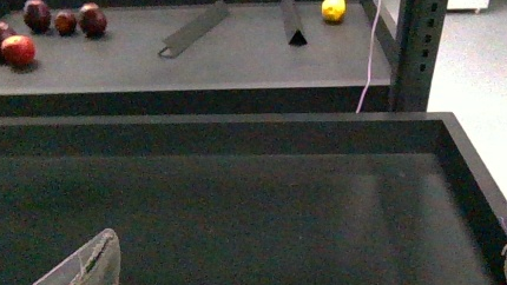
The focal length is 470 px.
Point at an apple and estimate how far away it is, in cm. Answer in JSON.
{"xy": [18, 47], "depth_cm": 113.2}
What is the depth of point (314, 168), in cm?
79.6
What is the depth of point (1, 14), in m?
1.455
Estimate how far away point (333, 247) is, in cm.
64.6
